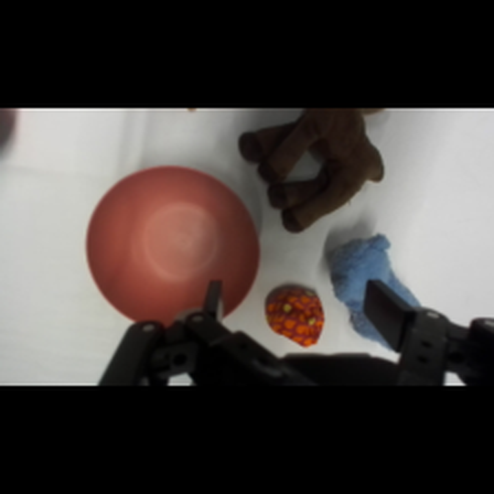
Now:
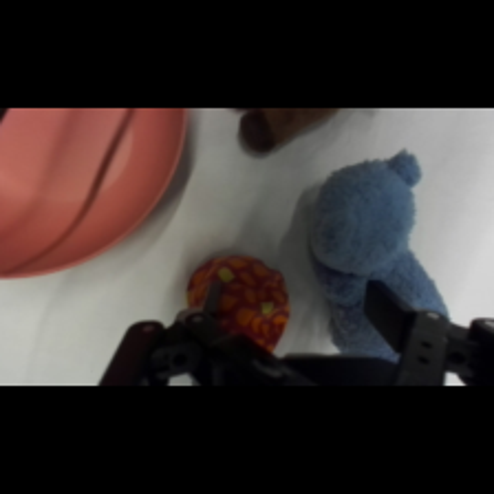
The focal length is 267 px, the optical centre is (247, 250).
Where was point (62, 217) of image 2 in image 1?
[196, 285]
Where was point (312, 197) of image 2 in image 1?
[330, 245]
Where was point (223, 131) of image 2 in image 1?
[271, 218]
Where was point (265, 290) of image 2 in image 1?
[309, 310]
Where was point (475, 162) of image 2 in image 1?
[444, 200]
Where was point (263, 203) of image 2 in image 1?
[301, 255]
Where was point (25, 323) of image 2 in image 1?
hidden
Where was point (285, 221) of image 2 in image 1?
[316, 262]
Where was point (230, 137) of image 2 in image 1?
[276, 221]
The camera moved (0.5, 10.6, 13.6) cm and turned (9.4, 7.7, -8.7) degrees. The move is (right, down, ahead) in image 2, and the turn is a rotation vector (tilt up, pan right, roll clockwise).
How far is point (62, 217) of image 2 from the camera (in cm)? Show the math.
In image 1: (196, 285)
Lens distortion: small
With the camera's turn undone = (196, 285) rotated by (-9.4, -7.7, 8.7) degrees = (147, 321)
Parallax in y = 321 - 217 = 104 px
Pixels from centre = 321 - 250 = 71 px
Depth = (focal length · move down - pixels from centre · move ahead) / parallax = (267 · 10.6 - 71 · 13.6) / 104 = (2830.2 - 965.6) / 104 = 1864.6 / 104 = 17.9 cm
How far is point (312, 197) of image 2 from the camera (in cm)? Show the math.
In image 1: (330, 245)
Lens distortion: small
With the camera's turn undone = (330, 245) rotated by (-9.4, -7.7, 8.7) degrees = (289, 298)
Parallax in y = 298 - 197 = 101 px
Pixels from centre = 298 - 250 = 48 px
Depth = (focal length · move down - pixels from centre · move ahead) / parallax = (267 · 10.6 - 48 · 13.6) / 101 = (2830.2 - 652.8) / 101 = 2177.4 / 101 = 21.6 cm
